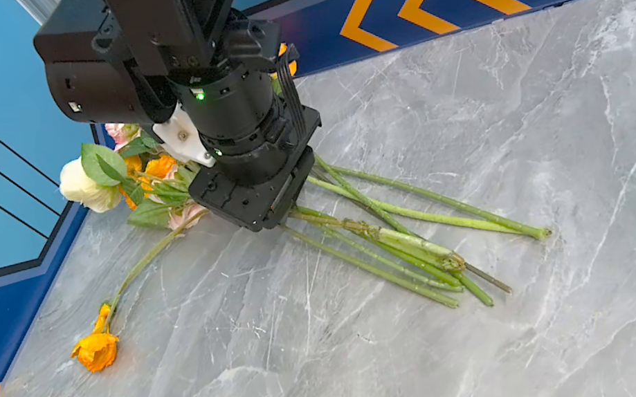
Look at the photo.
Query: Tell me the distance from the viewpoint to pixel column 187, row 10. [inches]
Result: 8.2 in.
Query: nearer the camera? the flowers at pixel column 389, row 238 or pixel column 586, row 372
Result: Pixel column 586, row 372 is closer.
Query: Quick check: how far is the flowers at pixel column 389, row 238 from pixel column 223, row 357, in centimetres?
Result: Around 19.0 cm.
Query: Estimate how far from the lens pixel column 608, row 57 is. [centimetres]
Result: Somewhere near 43.0 cm.
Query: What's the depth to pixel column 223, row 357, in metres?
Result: Close to 0.429 m.
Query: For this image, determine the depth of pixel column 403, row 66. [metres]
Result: Looks like 0.551 m.
